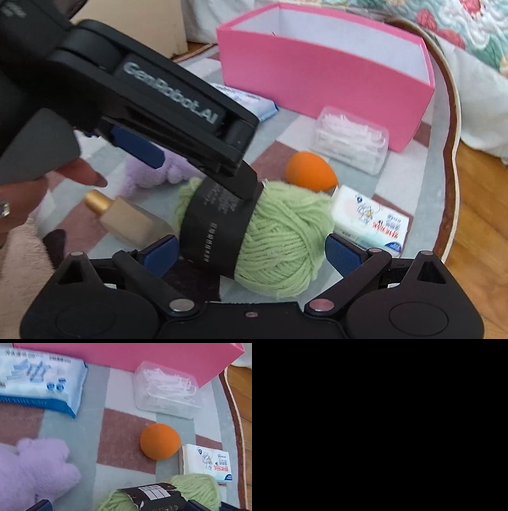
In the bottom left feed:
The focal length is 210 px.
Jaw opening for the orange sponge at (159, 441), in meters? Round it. 0.04 m
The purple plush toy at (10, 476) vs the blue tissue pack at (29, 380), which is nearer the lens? the purple plush toy
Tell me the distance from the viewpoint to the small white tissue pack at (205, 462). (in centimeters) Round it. 24 cm
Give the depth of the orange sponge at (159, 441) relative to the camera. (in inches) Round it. 8 in
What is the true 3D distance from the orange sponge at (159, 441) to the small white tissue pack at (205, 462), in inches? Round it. 3 in
